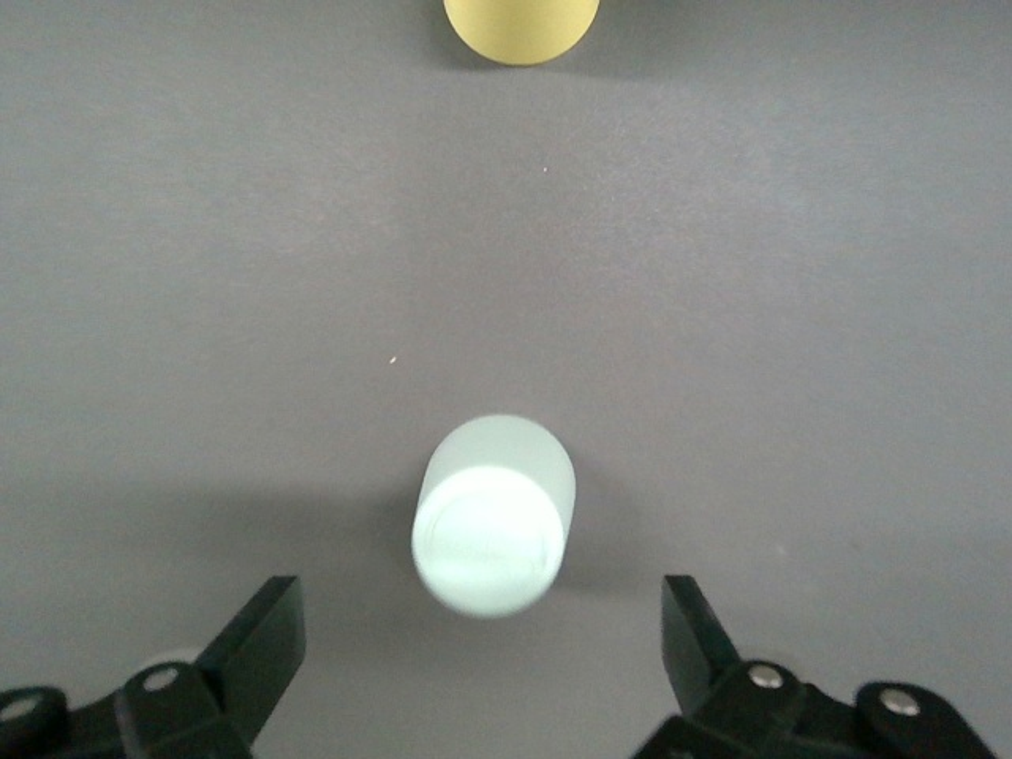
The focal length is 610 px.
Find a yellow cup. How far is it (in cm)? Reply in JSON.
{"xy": [524, 24], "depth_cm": 26.3}
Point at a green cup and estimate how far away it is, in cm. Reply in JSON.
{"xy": [490, 536], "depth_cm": 21.4}
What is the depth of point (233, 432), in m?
0.307
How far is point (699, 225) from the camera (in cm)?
29.6
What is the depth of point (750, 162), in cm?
29.3
